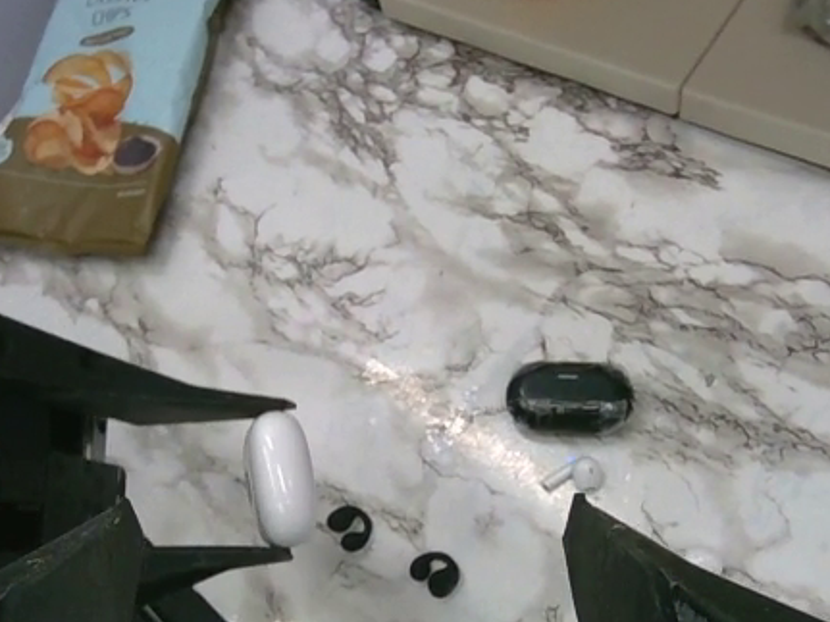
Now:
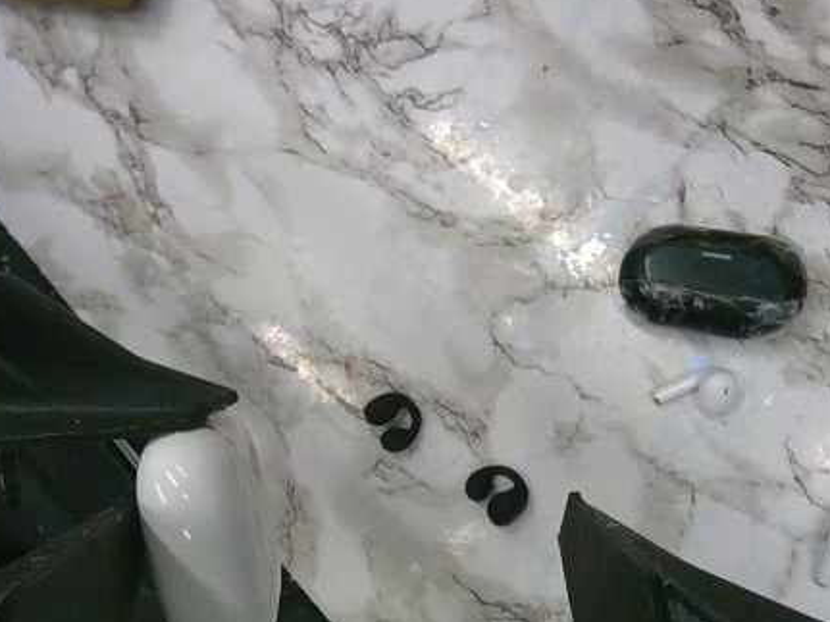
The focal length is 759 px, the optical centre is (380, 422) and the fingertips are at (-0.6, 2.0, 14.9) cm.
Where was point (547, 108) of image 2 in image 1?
[445, 298]
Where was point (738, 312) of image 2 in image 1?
[588, 412]
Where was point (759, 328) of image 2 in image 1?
[604, 422]
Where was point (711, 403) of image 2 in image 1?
[582, 481]
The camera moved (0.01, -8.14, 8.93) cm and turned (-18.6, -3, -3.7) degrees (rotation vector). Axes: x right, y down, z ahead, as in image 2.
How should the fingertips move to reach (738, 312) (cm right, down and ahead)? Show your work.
Same point in image 1: (588, 412)
Lens distortion: small
Corrected for the turn = (588, 412) rotated by (18.6, 3, 3.7) degrees = (654, 170)
Shift in y = 170 - 312 = -142 px
Pixels from centre = 170 - 422 = -252 px
Depth = (focal length × move down - pixels from centre × move ahead) / shift = (759 × (-8.14) - (-252) × 8.93) / (-142) = (-6178.26 - (-2250.36)) / (-142) = -3927.9 / (-142) = 27.7 cm
Right of the camera = (x - centre x) × depth / focal length = (738 - 380) × 27.7 / 759 = 13.1 cm
Down from the camera = (y - centre y) × depth / focal length = (312 - 422) × 27.7 / 759 = -4.0 cm
Offset = (right, down, depth) - fingertips = (13.1, -4.0, 27.7) - (-0.6, 2.0, 14.9) = (13.7, -6.0, 12.8) cm
Between the fingers? no
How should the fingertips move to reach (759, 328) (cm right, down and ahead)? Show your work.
Same point in image 1: (604, 422)
Lens distortion: small
Corrected for the turn = (604, 422) rotated by (18.6, 3, 3.7) degrees = (669, 182)
Shift in y = 182 - 328 = -146 px
Pixels from centre = 182 - 422 = -240 px
Depth = (focal length × move down - pixels from centre × move ahead) / shift = (759 × (-8.14) - (-240) × 8.93) / (-146) = (-6178.26 - (-2143.2)) / (-146) = -4035.06 / (-146) = 27.6 cm
Right of the camera ≈ 13.9 cm
Down from the camera ≈ -3.5 cm
Offset = (right, down, depth) - fingertips = (13.9, -3.5, 27.6) - (-0.6, 2.0, 14.9) = (14.5, -5.5, 12.7) cm
Between the fingers? no
